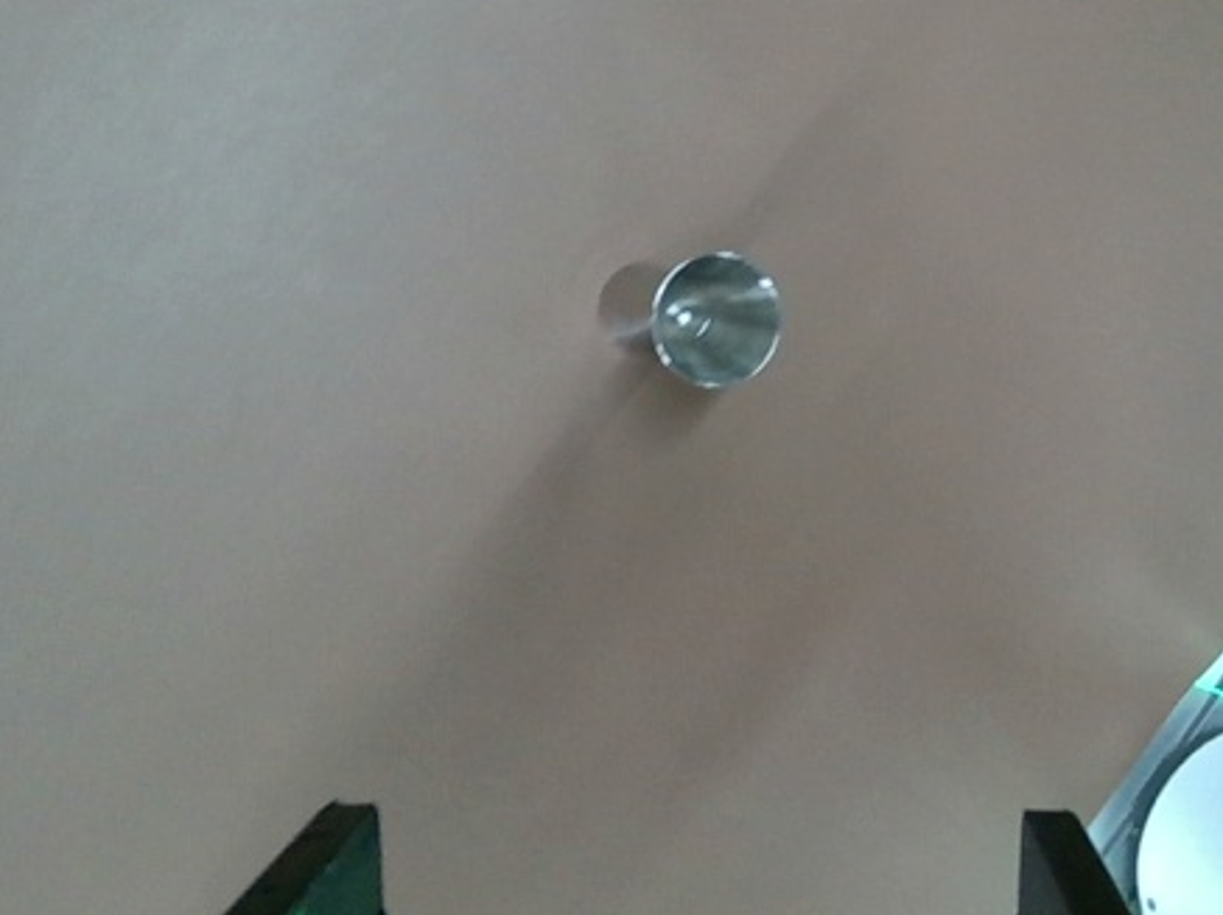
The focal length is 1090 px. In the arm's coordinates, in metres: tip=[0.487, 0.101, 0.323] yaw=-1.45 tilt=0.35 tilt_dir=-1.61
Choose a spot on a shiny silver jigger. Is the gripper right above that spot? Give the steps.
Shiny silver jigger: at (703, 314)
Where the gripper would land: (490, 463)
Error right in the image ~ 0.068 m
Error up in the image ~ 0.066 m
Image right, in the arm's axes = (cos(yaw), sin(yaw)) = (cos(-1.45), sin(-1.45)) = (0.121, -0.993)
Image up, in the arm's axes = (-sin(yaw), cos(yaw)) = (0.993, 0.121)
Move = error right * image right + error up * image up = 0.068 * (0.121, -0.993) + 0.066 * (0.993, 0.121) = (0.074, -0.060) m
New position = tip + move = (0.487, 0.101) + (0.074, -0.060) = (0.561, 0.041) m
Distance to move = sqrt(0.074**2 + (-0.060)**2) = 0.095 m
Lined up (within 0.02 m)? 0.095 >= 0.02, so no
